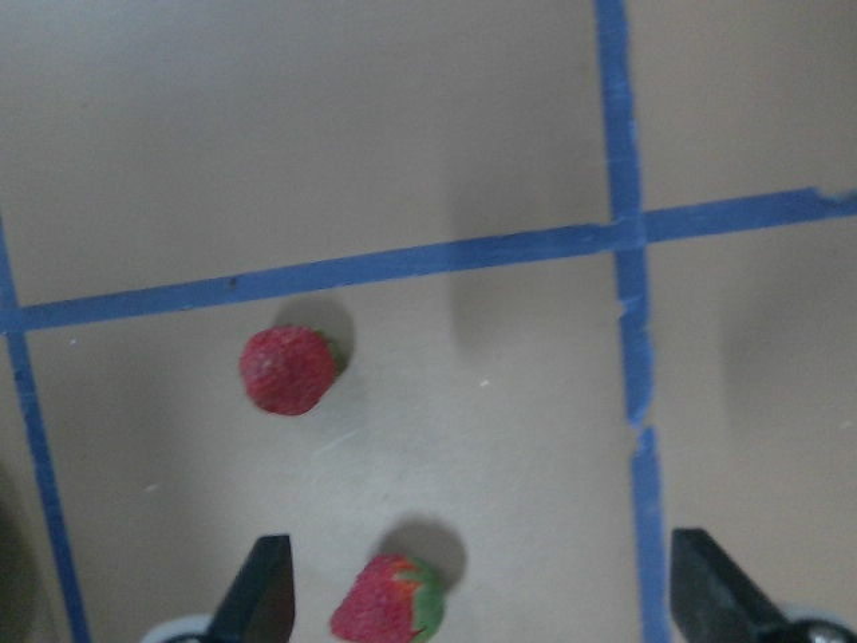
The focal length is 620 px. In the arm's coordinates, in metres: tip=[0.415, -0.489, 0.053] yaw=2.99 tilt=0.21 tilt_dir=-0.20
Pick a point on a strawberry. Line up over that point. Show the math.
Strawberry: pixel (394, 602)
Where the gripper would land: (501, 475)
Error right in the image ≈ -0.034 m
Error up in the image ≈ -0.037 m
Image right, in the arm's axes = (cos(yaw), sin(yaw)) = (cos(2.99), sin(2.99)) = (-0.989, 0.151)
Image up, in the arm's axes = (-sin(yaw), cos(yaw)) = (-0.151, -0.989)
Move = error right × image right + error up × image up = -0.034 × (-0.989, 0.151) + (-0.037) × (-0.151, -0.989) = (0.039, 0.031) m
Target = tip + move = (0.415, -0.489) + (0.039, 0.031) = (0.454, -0.458) m
Distance to move = √(0.039² + 0.031²) = 0.050 m
Already lined up (within 0.02 m)? 0.050 ≥ 0.02, so no
